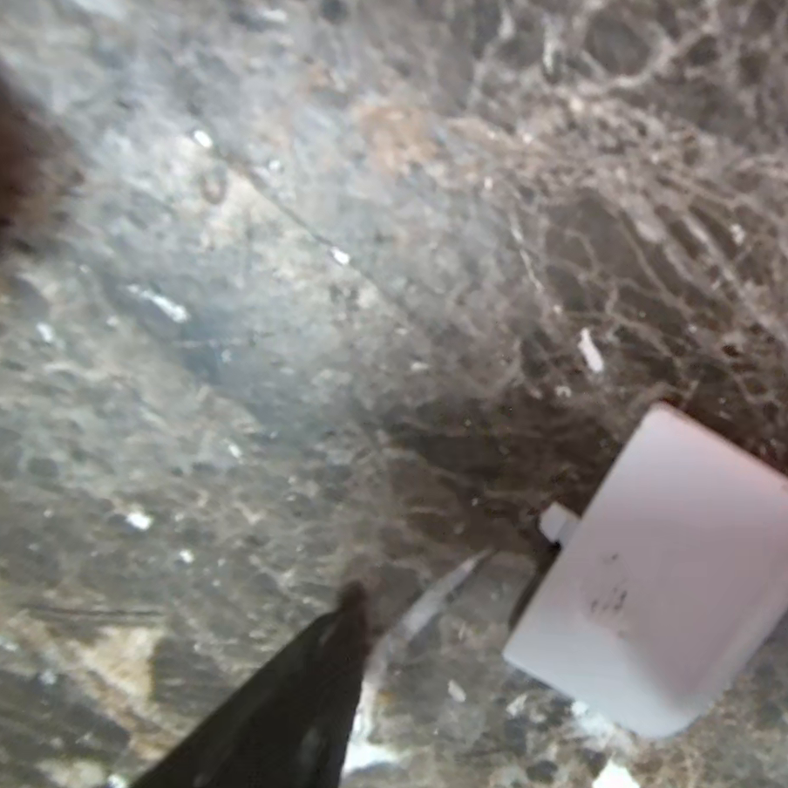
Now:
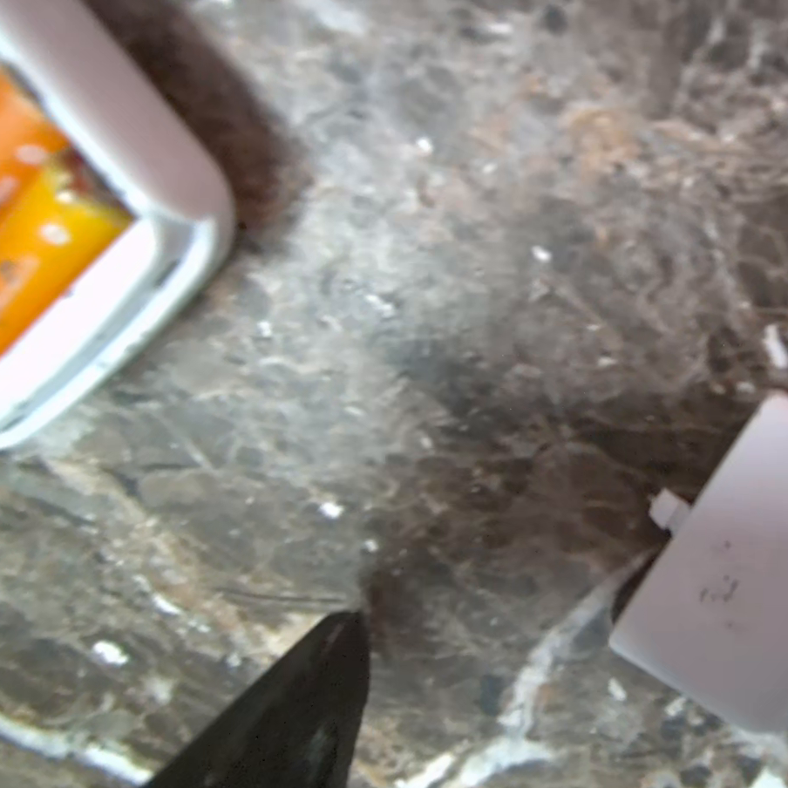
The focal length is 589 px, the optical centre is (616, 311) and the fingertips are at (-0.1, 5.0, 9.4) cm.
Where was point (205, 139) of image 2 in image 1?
out of view
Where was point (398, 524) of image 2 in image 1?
[213, 534]
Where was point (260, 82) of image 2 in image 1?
[9, 65]
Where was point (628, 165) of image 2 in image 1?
[425, 164]
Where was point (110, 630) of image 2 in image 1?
out of view
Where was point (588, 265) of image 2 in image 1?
[391, 267]
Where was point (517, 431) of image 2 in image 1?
[331, 438]
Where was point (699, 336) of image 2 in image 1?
[512, 341]
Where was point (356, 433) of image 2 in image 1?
[158, 442]
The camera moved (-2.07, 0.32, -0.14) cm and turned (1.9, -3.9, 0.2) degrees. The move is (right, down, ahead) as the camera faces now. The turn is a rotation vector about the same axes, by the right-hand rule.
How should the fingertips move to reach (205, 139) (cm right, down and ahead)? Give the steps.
In image 1: out of view, so can't triangulate
Estimated depth ≈ 7.9 cm
Right of the camera = (x - centre x) * depth / focal length = (205 - 616) * 7.9 / 589 = -5.5 cm
Down from the camera = (y - centre y) * depth / focal length = (139 - 311) * 7.9 / 589 = -2.3 cm
From the fingertips = (right, down, depth) - fingertips = (-5.5, -2.3, 7.9) - (-0.1, 5.0, 9.4) = (-5.4, -7.3, -1.5) cm
Between the fingers? no
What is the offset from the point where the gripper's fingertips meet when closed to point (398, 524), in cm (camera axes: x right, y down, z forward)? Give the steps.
In image 1: (213, 534)
Lens distortion: small
Corrected for the turn = (213, 534) rotated by (-1.9, 3.9, -0.2) degrees = (265, 548)
Disparity in x = 265 - 398 = -133 px
Pixels from centre = 265 - 616 = -351 px
Depth = (focal length * move right - pixels from centre * move ahead) / disparity = (589 * (-2.07) - (-351) * (-0.14)) / (-133) = (-1219.23 - 49.14) / (-133) = -1268.37 / (-133) = 9.5 cm
Right of the camera ≈ -3.5 cm
Down from the camera ≈ 3.2 cm
From the fingertips = (right, down, depth) - fingertips = (-3.5, 3.2, 9.5) - (-0.1, 5.0, 9.4) = (-3.4, -1.8, 0.1) cm
Between the fingers? maybe
